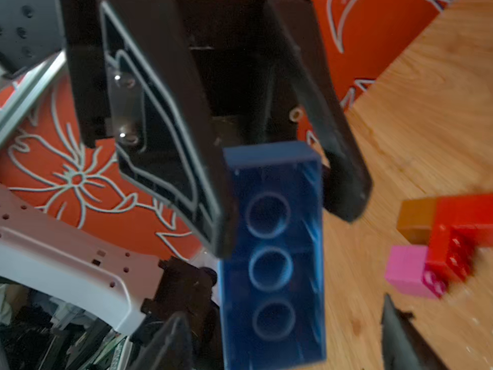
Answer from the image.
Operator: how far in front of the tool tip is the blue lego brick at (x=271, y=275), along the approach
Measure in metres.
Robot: 0.020 m.
